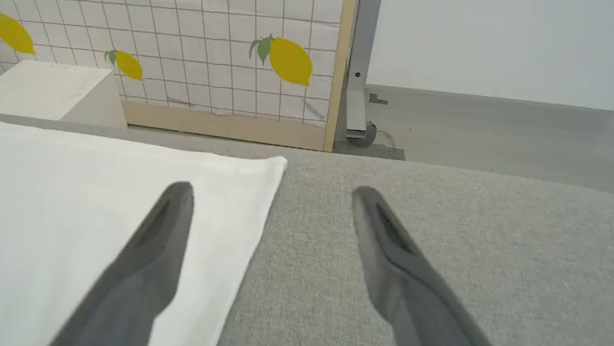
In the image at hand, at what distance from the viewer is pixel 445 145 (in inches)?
33.83

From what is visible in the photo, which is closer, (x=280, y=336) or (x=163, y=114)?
(x=280, y=336)

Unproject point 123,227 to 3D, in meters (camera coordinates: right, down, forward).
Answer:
(-0.099, 0.030, 0.208)

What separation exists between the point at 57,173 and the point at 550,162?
874mm

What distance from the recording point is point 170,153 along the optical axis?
26.3 centimetres

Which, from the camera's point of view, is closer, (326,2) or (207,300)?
(207,300)

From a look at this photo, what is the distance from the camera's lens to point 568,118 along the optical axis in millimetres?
893

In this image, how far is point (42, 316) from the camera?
0.167 metres

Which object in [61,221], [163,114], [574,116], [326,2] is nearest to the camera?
[61,221]

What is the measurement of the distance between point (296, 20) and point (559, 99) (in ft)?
1.908

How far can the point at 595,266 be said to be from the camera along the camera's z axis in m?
0.239

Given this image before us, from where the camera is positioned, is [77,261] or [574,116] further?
[574,116]

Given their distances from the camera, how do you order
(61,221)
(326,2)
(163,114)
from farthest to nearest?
1. (163,114)
2. (326,2)
3. (61,221)

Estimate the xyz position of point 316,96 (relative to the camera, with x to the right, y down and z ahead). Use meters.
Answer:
(0.016, -0.139, 0.729)

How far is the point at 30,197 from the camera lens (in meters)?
0.216

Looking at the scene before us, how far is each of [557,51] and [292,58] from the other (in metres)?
0.511

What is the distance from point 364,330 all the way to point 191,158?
5.86 inches

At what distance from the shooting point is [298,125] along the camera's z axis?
0.775 meters

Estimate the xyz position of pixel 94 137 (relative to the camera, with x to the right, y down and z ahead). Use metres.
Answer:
(-0.151, -0.025, 0.270)

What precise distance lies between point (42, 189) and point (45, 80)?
62.8 centimetres

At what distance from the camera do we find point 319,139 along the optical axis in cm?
79.1

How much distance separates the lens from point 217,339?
174 mm

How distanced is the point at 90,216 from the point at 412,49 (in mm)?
750
